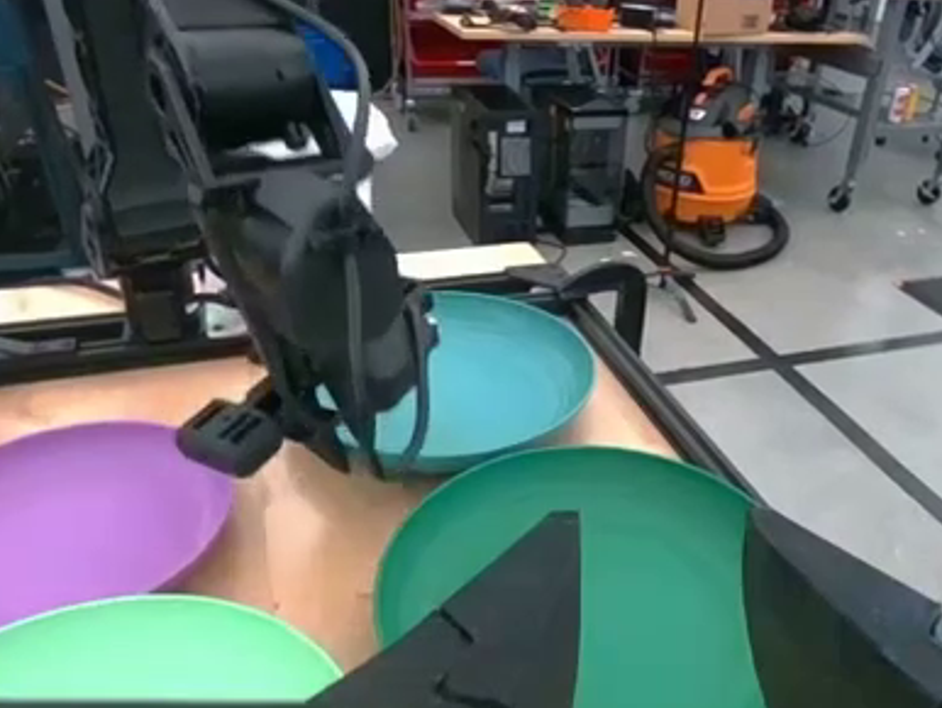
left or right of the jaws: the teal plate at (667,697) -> Right
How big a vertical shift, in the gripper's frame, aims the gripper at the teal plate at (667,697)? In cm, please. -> 22 centimeters down
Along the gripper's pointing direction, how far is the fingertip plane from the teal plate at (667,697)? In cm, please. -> Roughly 23 centimeters
